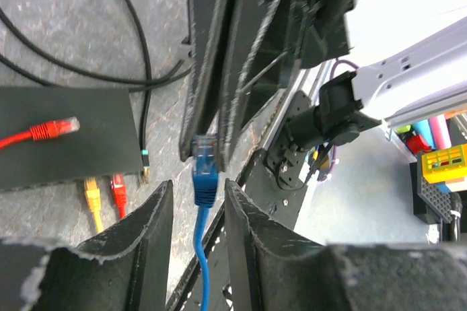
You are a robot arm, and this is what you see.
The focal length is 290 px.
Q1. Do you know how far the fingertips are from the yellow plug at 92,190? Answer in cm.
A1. It's 18.8cm.

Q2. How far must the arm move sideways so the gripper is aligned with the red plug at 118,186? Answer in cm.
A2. Looks like 9.0cm left.

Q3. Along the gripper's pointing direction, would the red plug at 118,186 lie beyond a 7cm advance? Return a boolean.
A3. true

